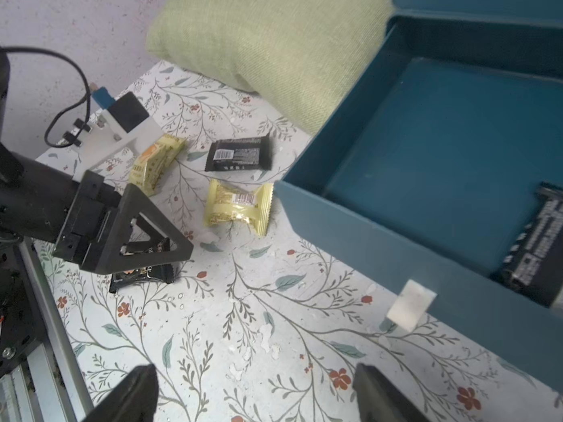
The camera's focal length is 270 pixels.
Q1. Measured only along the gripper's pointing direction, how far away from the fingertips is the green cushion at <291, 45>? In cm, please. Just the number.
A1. 26.6

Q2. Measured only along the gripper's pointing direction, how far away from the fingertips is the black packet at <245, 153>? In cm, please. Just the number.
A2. 29.4

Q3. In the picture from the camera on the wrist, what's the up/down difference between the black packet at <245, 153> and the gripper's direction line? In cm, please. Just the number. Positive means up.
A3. +1.2

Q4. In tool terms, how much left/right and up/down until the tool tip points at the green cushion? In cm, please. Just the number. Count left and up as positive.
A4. [-3.5, +12.1]

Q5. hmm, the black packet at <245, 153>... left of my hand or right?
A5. left

